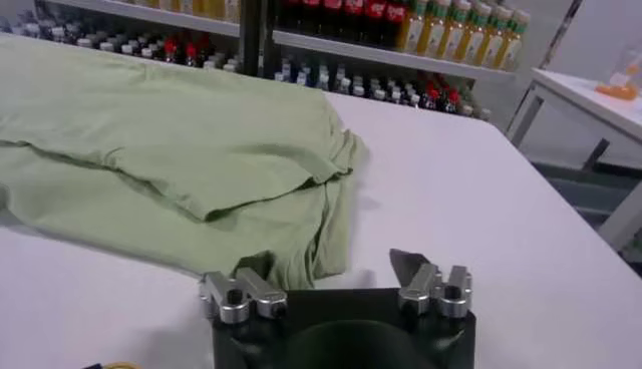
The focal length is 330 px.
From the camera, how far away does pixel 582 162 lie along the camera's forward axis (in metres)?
2.145

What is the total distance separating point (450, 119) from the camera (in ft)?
1.699

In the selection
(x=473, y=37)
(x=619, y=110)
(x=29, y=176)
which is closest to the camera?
(x=29, y=176)

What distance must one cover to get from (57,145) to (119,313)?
0.634 ft

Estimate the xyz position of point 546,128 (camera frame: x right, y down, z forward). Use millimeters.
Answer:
(1362, -368, 2029)

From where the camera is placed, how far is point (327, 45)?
1121 millimetres

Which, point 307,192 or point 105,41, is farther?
point 105,41

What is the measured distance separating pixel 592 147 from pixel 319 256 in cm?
250.6

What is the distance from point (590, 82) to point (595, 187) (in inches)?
61.25

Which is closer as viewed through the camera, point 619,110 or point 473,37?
point 619,110

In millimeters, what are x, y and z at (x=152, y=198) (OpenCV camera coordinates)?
(-134, 7, 259)

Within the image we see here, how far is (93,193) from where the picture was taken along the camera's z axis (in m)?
0.253

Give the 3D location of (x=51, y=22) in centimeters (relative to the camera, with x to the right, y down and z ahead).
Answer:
(-98.2, -59.7, 118.8)

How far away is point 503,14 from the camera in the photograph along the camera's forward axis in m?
1.103

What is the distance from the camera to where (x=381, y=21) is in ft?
3.689

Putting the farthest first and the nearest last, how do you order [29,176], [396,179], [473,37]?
[473,37] > [396,179] > [29,176]

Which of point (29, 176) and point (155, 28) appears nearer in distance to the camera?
point (29, 176)

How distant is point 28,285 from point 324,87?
1.141 m

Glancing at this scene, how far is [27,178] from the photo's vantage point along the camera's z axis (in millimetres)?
254

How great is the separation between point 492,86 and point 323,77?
0.752 meters

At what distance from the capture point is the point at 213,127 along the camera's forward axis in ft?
1.204

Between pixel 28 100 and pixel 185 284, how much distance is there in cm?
30.6

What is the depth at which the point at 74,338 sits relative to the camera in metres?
0.167
